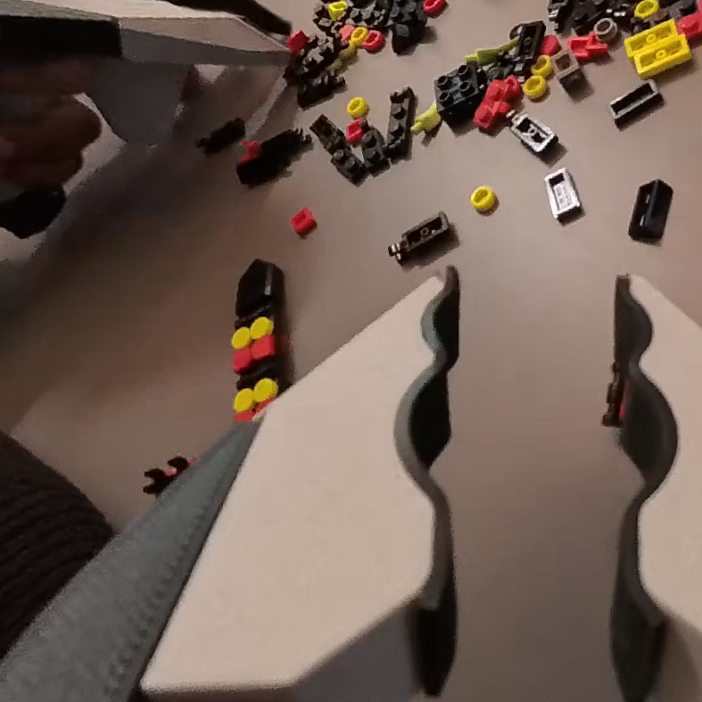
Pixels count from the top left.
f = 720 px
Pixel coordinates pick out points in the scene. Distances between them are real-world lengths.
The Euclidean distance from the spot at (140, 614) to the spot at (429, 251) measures 17 centimetres.
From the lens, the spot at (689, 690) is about 7 centimetres away.
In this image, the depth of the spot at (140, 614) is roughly 8 centimetres.
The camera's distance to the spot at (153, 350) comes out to 30 centimetres.
